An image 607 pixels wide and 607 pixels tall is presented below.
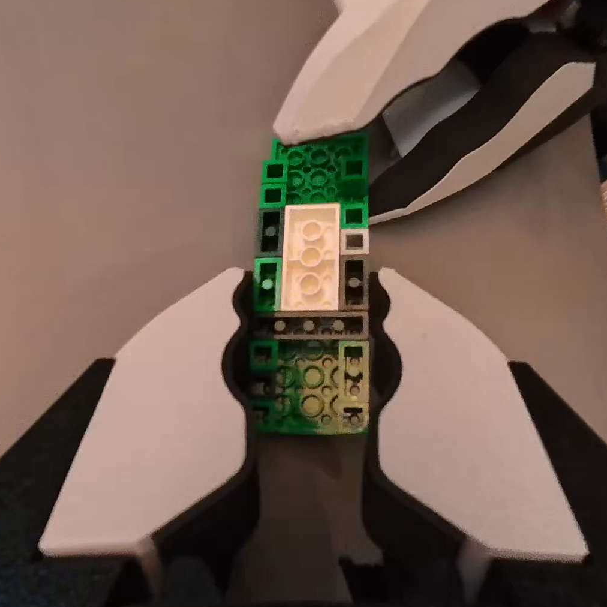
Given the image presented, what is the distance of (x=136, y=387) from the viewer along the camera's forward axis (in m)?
0.087

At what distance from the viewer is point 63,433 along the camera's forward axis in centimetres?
7.8

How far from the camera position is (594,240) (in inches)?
9.41

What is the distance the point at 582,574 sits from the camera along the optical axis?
59 mm

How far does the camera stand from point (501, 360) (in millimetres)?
94

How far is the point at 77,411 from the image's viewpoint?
82mm

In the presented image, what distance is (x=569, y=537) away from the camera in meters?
0.063

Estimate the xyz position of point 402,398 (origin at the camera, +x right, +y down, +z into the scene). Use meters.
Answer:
(0.017, 0.017, 0.085)

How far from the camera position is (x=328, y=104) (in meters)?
0.121

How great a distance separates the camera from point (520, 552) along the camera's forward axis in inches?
2.42
